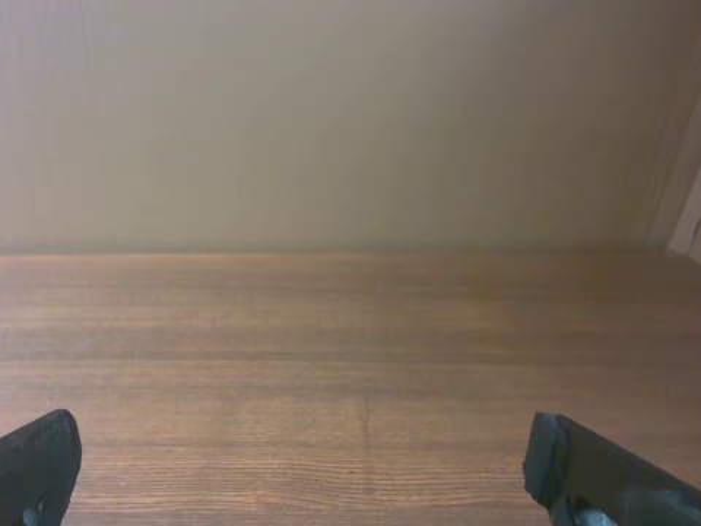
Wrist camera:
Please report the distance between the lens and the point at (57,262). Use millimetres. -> 568 mm
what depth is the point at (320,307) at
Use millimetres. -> 504 mm
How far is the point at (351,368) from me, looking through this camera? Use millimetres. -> 411 mm
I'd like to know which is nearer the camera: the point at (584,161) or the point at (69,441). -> the point at (69,441)
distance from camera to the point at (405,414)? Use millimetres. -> 366 mm
